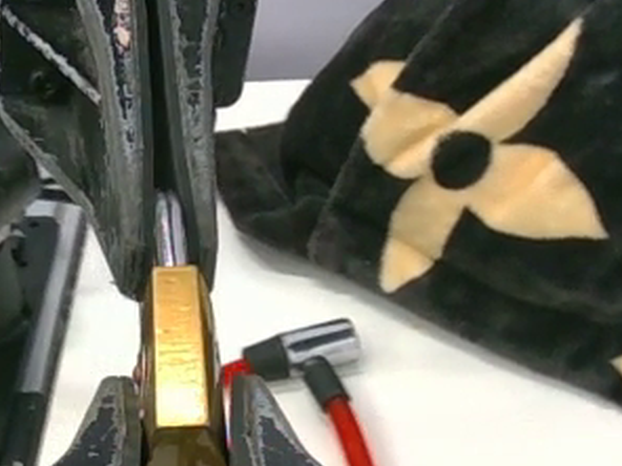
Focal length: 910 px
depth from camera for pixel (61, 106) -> around 7.8 inches
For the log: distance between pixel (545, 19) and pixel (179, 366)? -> around 15.0 inches
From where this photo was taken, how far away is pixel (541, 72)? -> around 17.7 inches
